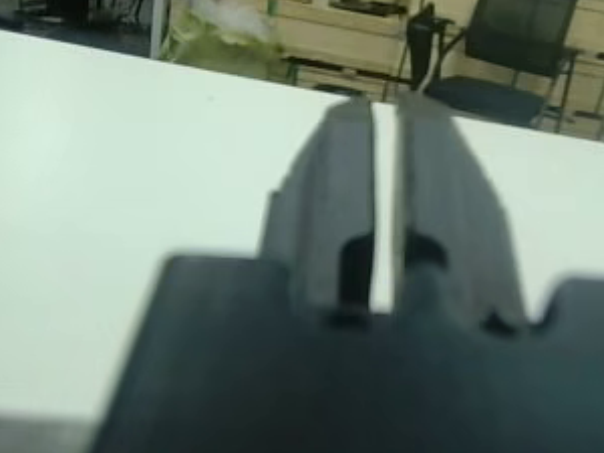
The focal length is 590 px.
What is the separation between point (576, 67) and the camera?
8.815 ft

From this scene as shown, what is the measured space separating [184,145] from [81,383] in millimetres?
255

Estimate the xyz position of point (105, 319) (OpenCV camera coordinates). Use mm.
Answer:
(-81, 38, 269)

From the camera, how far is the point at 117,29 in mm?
3620

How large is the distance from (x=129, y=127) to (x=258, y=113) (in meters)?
0.130

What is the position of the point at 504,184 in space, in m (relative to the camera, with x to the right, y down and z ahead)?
(0.171, -0.035, 0.486)

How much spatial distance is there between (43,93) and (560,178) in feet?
1.509

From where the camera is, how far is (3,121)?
0.457m

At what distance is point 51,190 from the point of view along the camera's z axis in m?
0.370

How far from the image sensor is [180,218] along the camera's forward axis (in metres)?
0.356

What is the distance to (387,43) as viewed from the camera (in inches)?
107.38

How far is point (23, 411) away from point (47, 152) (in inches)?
9.42

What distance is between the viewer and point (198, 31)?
8.261ft

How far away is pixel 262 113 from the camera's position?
0.567 metres

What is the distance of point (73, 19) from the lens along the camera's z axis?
364.6 centimetres

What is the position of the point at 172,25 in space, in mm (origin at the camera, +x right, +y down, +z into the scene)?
(-579, -900, 2663)
